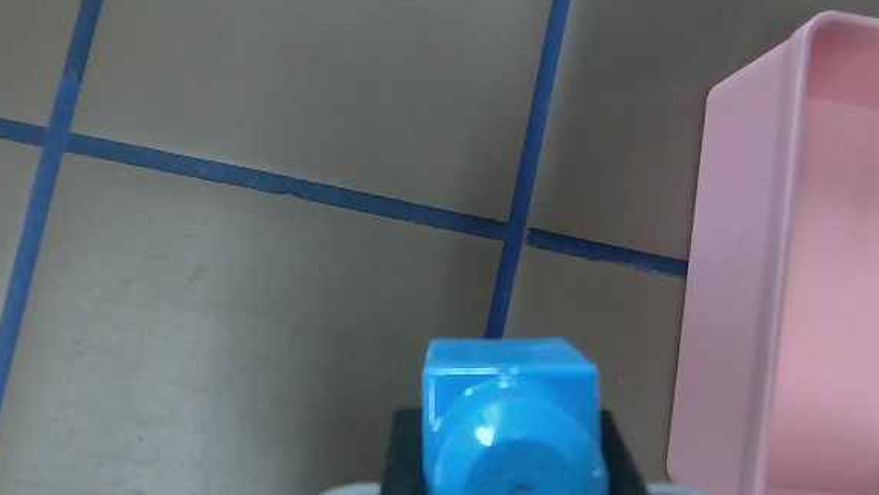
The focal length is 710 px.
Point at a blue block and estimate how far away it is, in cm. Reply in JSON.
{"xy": [511, 457], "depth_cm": 12.0}
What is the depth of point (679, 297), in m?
0.392
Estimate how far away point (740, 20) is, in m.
0.404
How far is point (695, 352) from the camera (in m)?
0.363
